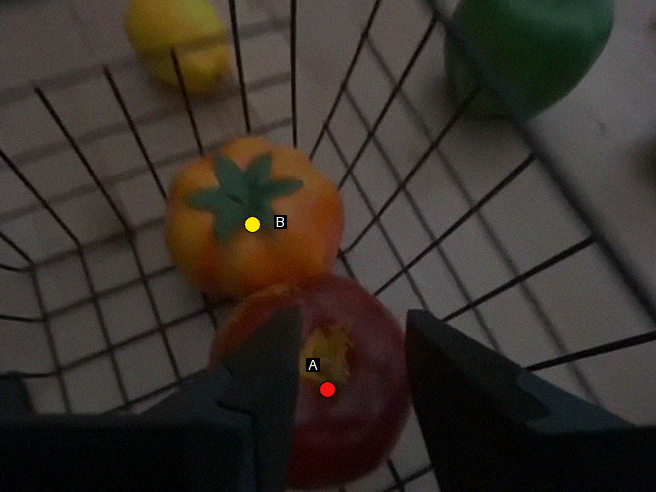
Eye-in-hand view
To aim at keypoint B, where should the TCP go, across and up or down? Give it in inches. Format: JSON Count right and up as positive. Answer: {"right_in": -1.4, "up_in": 0.1}
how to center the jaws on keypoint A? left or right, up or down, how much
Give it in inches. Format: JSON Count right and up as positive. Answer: {"right_in": -0.3, "up_in": -1.3}
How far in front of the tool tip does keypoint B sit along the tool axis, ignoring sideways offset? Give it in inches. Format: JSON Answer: {"value_in": 2.8}
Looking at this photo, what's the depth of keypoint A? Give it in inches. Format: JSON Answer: {"value_in": 5.3}
